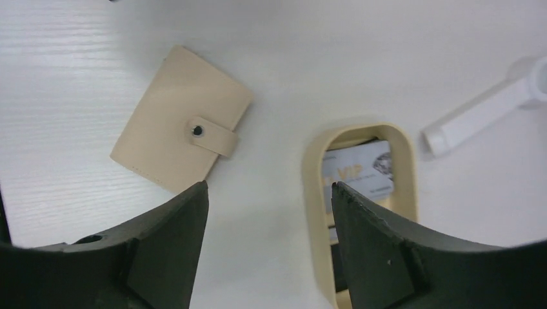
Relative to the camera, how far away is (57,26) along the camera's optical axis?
0.685 feet

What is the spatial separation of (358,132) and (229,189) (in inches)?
5.22

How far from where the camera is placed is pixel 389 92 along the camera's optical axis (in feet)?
0.98

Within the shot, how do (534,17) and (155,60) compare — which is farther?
(534,17)

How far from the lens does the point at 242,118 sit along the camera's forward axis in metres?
0.25

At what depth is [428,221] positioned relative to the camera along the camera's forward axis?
32.3cm

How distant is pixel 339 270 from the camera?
0.927ft

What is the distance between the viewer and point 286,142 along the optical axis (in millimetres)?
268

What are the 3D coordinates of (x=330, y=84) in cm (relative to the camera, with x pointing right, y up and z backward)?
(5.8, 7.1, -27.7)

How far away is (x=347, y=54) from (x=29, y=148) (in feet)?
0.94

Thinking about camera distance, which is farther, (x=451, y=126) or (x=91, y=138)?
(x=451, y=126)

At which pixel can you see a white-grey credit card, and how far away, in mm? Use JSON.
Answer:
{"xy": [358, 167], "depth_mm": 274}

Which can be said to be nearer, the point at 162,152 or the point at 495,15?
the point at 162,152

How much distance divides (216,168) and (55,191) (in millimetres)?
126

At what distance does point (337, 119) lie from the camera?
28.2 centimetres

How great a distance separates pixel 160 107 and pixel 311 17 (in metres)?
0.16

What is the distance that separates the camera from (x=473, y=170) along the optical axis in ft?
1.12

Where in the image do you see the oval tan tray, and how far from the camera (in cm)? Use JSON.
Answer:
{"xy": [313, 193], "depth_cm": 25.4}

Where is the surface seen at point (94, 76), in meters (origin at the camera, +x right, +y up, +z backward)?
(-0.140, 0.062, -0.218)
